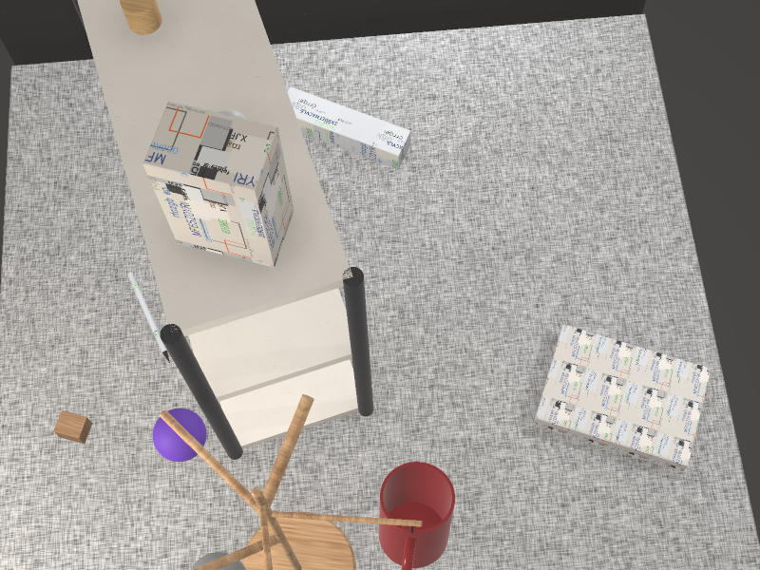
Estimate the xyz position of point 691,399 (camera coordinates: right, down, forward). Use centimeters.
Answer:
(39.6, 14.6, 142.5)

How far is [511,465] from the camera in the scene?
1.428m

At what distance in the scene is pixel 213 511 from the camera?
1412mm

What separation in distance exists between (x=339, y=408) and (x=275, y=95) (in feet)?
1.549

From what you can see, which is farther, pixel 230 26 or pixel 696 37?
pixel 696 37

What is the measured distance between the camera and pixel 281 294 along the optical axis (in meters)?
1.050

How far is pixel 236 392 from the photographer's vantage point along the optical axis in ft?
4.067

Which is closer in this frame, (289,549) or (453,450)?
(289,549)

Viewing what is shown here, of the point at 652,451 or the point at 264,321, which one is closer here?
the point at 264,321

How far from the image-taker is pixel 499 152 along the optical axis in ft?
5.265

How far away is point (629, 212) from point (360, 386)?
1.605ft

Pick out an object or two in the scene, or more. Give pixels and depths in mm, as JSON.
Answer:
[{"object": "box", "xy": [350, 128], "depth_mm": 1577}, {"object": "cylinder", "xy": [142, 15], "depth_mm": 1136}]

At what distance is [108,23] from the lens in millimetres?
1171

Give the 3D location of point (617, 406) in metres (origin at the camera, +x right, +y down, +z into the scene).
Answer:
(0.301, 0.154, 1.423)

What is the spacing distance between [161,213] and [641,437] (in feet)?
2.236

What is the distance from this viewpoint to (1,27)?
164.4 centimetres

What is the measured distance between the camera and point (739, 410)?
212.3 cm

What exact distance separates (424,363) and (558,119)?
422 mm
